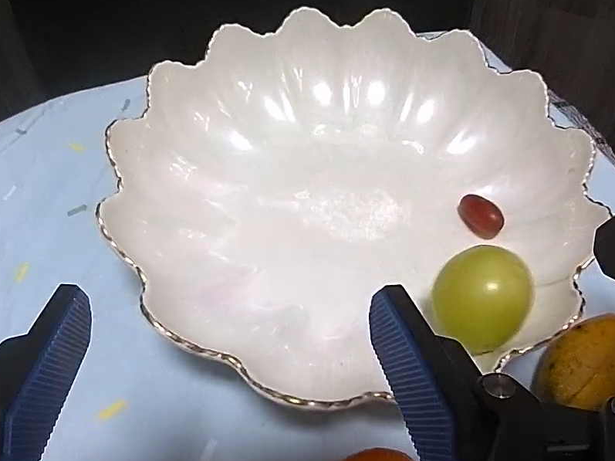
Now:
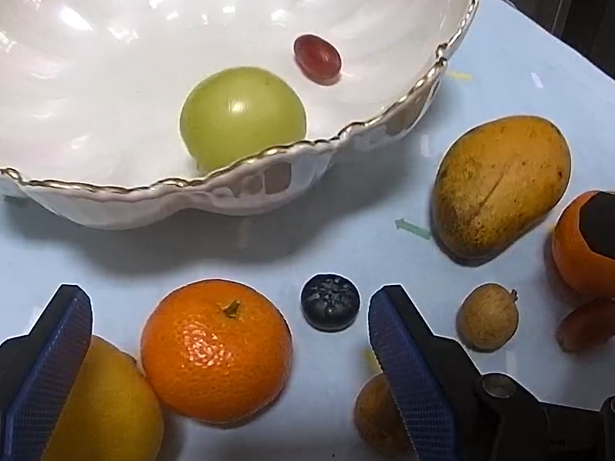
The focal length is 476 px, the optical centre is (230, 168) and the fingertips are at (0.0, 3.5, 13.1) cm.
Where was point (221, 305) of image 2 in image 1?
out of view
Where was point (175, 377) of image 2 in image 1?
out of view
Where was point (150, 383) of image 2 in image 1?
out of view
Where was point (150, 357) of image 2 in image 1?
out of view
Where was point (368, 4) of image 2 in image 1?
[508, 171]
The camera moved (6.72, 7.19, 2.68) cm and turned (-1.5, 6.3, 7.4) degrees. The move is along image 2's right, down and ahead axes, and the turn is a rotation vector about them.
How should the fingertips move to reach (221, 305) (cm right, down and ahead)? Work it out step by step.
Match in image 1: out of view, so can't triangulate
Depth by eye ≈ 13.8 cm
Right of the camera = (x − centre x) × depth / focal length = (221 − 230) × 13.8 / 476 = -0.3 cm
Down from the camera = (y − centre y) × depth / focal length = (305 − 168) × 13.8 / 476 = 4.0 cm
Offset = (right, down, depth) − fingertips = (-0.3, 4.0, 13.8) − (0.0, 3.5, 13.1) = (-0.3, 0.5, 0.7) cm
Between the fingers? maybe
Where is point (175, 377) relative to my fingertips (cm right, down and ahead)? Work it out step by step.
Match in image 1: out of view, so can't triangulate
Depth by eye ≈ 12.8 cm
Right of the camera ≈ -1.6 cm
Down from the camera ≈ 6.1 cm
Offset = (right, down, depth) − fingertips = (-1.6, 6.1, 12.8) − (0.0, 3.5, 13.1) = (-1.6, 2.6, -0.3) cm
Between the fingers? no
